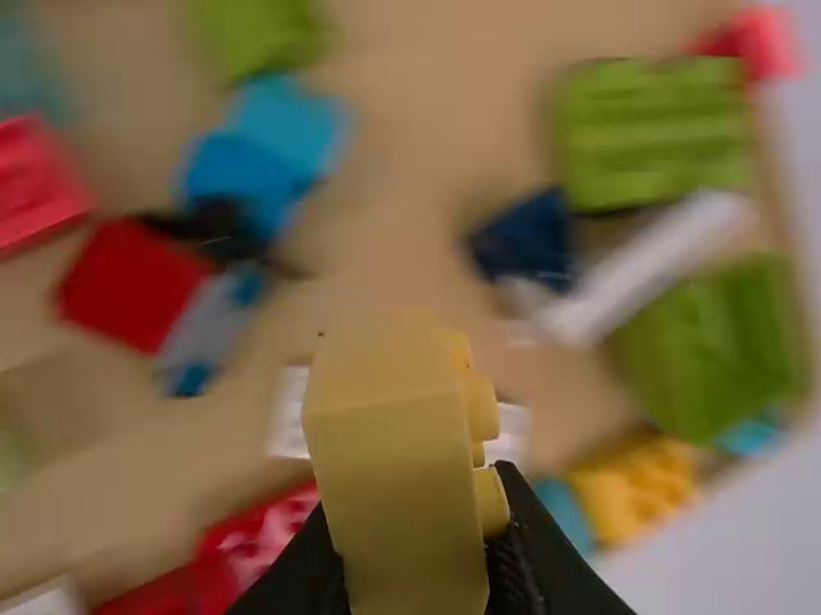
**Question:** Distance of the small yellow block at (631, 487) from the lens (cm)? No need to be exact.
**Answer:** 21 cm

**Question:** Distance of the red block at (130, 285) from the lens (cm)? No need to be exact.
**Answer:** 15 cm

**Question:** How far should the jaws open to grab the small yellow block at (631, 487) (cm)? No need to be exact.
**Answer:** 4 cm

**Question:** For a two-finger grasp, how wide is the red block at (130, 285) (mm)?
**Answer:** 32 mm

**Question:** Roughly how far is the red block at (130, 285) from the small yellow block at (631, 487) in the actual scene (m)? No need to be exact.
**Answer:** 0.20 m

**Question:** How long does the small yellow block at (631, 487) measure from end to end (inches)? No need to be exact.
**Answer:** 2 in

